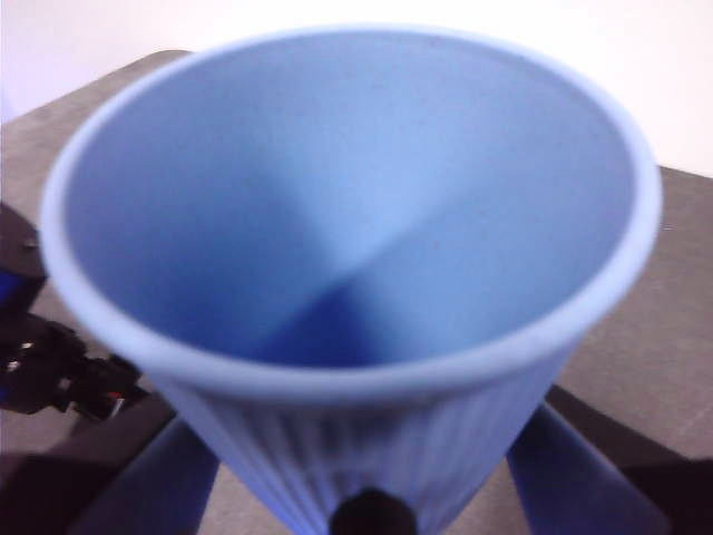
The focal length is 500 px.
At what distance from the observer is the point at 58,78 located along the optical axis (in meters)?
1.06

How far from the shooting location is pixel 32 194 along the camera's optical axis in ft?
2.10

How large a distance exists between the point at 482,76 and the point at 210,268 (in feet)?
0.22

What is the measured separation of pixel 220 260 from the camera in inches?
4.22

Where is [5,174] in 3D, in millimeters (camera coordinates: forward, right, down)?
(670, -480, -122)

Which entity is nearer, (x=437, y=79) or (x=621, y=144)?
(x=621, y=144)

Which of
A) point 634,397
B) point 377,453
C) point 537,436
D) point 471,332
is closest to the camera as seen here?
point 377,453

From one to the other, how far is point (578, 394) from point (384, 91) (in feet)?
1.41

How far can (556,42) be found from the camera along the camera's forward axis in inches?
26.13

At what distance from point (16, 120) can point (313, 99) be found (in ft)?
2.88

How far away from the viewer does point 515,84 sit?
3.54 inches

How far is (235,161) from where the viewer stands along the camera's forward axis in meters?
0.10

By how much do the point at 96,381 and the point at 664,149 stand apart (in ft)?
2.39

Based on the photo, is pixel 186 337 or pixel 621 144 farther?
pixel 186 337

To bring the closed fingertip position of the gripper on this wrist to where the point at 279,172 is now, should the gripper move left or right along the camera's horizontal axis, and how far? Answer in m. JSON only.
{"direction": "left", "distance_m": 0.019}

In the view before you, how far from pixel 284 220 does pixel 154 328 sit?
41 millimetres

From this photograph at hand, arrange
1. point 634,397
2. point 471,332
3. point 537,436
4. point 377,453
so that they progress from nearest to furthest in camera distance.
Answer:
point 377,453, point 537,436, point 471,332, point 634,397

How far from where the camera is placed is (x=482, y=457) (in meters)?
0.08

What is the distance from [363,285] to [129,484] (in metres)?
0.08

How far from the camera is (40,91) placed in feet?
3.57

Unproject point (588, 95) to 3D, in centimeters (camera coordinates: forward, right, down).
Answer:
(7.8, 3.4, -2.6)

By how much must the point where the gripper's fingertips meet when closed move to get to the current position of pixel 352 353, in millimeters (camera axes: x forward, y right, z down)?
(11, -4, -1)

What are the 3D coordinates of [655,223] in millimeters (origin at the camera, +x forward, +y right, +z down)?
(61, 35, -5)

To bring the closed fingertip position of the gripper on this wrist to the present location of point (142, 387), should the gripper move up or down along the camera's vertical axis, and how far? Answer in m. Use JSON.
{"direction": "down", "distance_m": 0.077}

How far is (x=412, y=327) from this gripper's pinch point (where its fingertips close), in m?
0.02

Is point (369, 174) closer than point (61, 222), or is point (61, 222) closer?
point (61, 222)

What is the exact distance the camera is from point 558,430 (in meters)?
0.09
